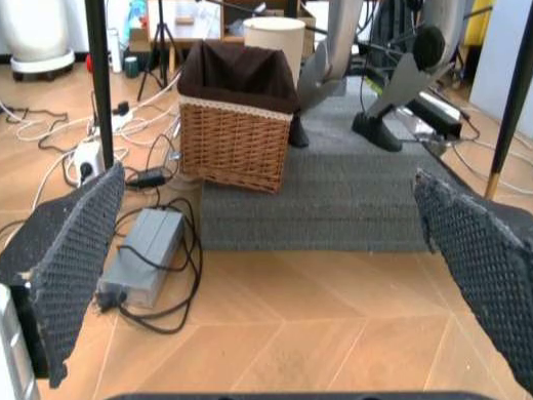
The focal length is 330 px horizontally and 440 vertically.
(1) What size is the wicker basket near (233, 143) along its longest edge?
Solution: Somewhere around 28.7 centimeters.
